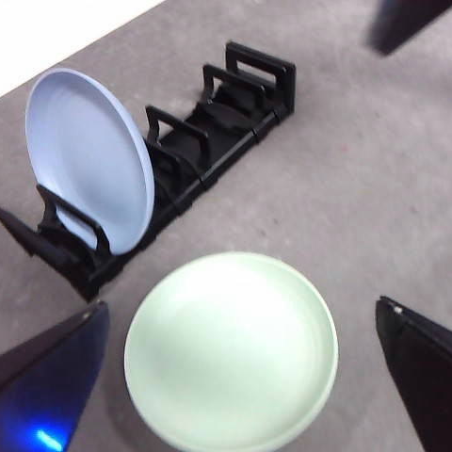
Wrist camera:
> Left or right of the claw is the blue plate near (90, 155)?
left
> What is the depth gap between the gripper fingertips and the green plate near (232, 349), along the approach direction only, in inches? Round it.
9 inches
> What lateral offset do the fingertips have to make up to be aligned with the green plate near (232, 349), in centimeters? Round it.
left 1 centimeter
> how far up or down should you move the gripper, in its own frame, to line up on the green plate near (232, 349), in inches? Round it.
down 7 inches
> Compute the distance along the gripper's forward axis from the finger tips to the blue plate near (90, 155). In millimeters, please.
351 millimeters
